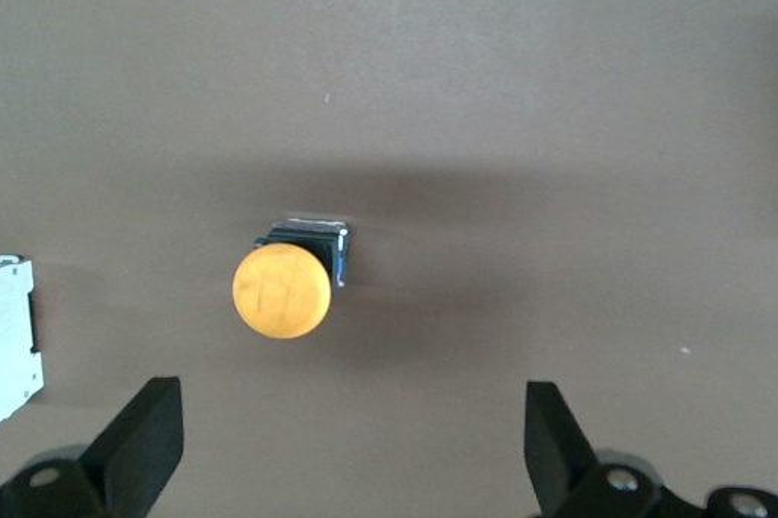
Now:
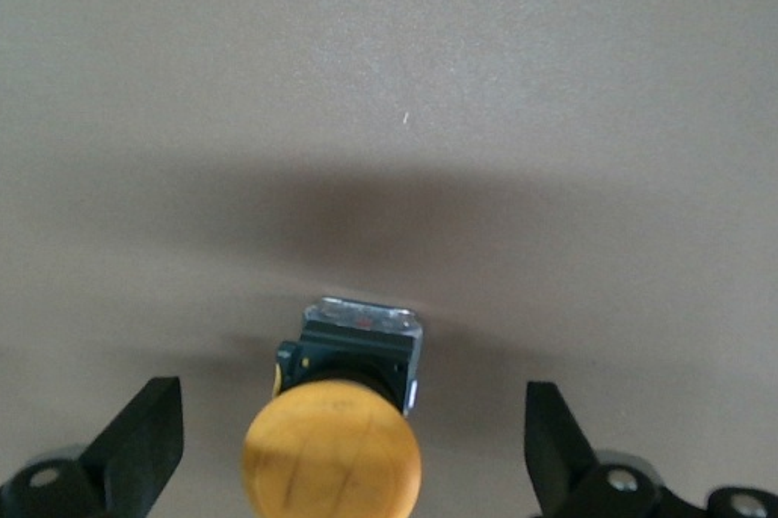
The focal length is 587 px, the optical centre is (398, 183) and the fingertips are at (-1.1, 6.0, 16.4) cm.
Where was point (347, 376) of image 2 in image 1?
[289, 245]
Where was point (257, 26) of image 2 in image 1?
[227, 48]
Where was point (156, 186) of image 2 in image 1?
[172, 157]
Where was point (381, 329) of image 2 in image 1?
[319, 230]
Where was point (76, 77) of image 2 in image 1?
[115, 91]
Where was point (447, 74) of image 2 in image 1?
[351, 67]
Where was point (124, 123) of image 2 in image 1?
[148, 118]
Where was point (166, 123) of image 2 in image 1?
[175, 115]
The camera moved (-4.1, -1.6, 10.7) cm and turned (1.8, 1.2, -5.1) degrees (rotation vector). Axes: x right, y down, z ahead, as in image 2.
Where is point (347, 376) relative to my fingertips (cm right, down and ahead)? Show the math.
Same point in image 1: (289, 245)
Lens distortion: small
Corrected for the turn = (289, 245) rotated by (-1.8, -1.2, 5.1) degrees = (270, 253)
Parallax in y = 253 - 376 = -123 px
Pixels from centre = 253 - 183 = 70 px
Depth = (focal length · move down - pixels from centre · move ahead) / parallax = (587 · (-1.6) - 70 · 10.7) / (-123) = (-939.2 - 749) / (-123) = -1688.2 / (-123) = 13.7 cm
Right of the camera = (x - centre x) · depth / focal length = (347 - 398) · 13.7 / 587 = -1.2 cm
Down from the camera = (y - centre y) · depth / focal length = (376 - 183) · 13.7 / 587 = 4.5 cm
From the fingertips = (right, down, depth) - fingertips = (-1.2, 4.5, 13.7) - (-1.1, 6.0, 16.4) = (-0.1, -1.5, -2.7) cm
Is that point where the fingertips would close? maybe
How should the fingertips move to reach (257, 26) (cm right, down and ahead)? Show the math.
Same point in image 1: (227, 48)
Lens distortion: small
Corrected for the turn = (227, 48) rotated by (-1.8, -1.2, 5.1) degrees = (227, 51)
Parallax in x = 227 - 257 = -30 px
Pixels from centre = 227 - 398 = -171 px
Depth = (focal length · move right - pixels from centre · move ahead) / parallax = (587 · (-4.1) - (-171) · 10.7) / (-30) = (-2406.7 - (-1829.7)) / (-30) = -577 / (-30) = 19.2 cm
Right of the camera = (x - centre x) · depth / focal length = (257 - 398) · 19.2 / 587 = -4.6 cm
Down from the camera = (y - centre y) · depth / focal length = (26 - 183) · 19.2 / 587 = -5.1 cm
From the fingertips = (right, down, depth) - fingertips = (-4.6, -5.1, 19.2) - (-1.1, 6.0, 16.4) = (-3.5, -11.1, 2.8) cm
Is that point where the fingertips would close? no
